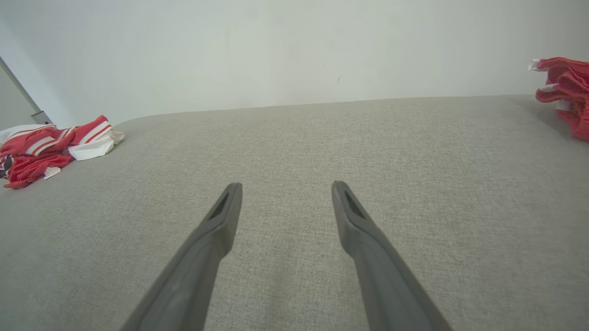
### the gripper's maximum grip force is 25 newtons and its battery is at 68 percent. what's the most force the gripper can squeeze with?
it can squeeze with up to 25 newtons.

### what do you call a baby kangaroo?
a joey

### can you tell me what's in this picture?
a robot gripper's two fingers reach over a plain grey surface, with bundles of red and white fabric off to the left and right and a pale wall behind.

### How much greater is the camera distance to the spot at x=422, y=51 than to the spot at x=60, y=219? I need it in mm.
207 millimeters

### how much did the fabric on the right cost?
can't tell from the photo.

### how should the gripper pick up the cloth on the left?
pinch a raised fold gently and lift slowly so it doesn't snag or slip.

